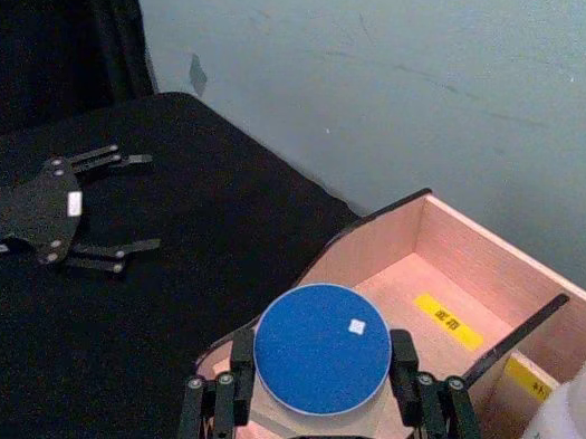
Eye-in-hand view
Looking at this photo, is the surface at (27, 323) or the lid at (323, 349) farther from where the picture was taken? It would be the surface at (27, 323).
How far does the surface at (432, 216) lie from the point of view of this shot? 0.306 m.
Say how far the surface at (522, 45) is from the lid at (323, 349). It comes to 0.255 m.
Estimate depth: the surface at (41, 260). The camera is 0.289 m from the surface at (41, 260).
Report the depth difference of the surface at (221, 223) with respect to the surface at (277, 337). by 0.351 m
What distance is the surface at (250, 70) from the camera at? The depth is 0.591 m.
Can you tell how far the surface at (522, 45) is from the camera? It's roughly 0.286 m from the lens.
